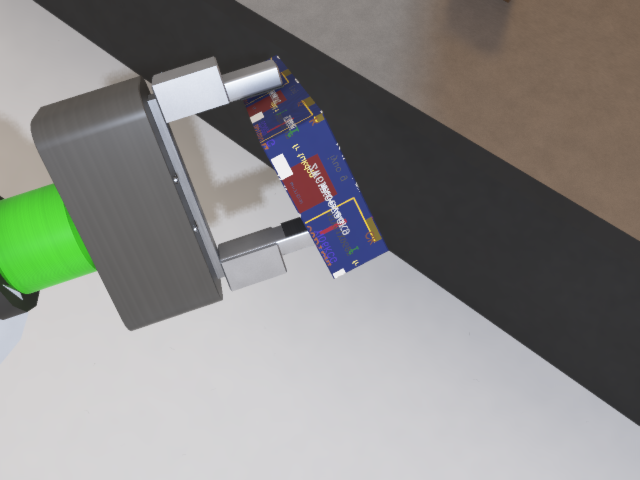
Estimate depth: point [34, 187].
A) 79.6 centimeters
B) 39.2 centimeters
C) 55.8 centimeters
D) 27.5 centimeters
A) 79.6 centimeters

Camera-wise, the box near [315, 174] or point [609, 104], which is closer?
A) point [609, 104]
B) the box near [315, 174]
B) the box near [315, 174]

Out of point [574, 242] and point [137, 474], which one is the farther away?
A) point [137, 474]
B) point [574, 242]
A) point [137, 474]

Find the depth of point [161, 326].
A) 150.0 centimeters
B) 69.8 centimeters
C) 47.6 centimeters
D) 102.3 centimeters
B) 69.8 centimeters

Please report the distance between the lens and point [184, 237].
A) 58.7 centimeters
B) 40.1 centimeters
B) 40.1 centimeters

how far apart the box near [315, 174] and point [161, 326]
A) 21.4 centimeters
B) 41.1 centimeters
B) 41.1 centimeters

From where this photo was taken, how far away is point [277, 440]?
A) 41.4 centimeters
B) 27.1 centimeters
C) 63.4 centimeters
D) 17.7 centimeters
C) 63.4 centimeters

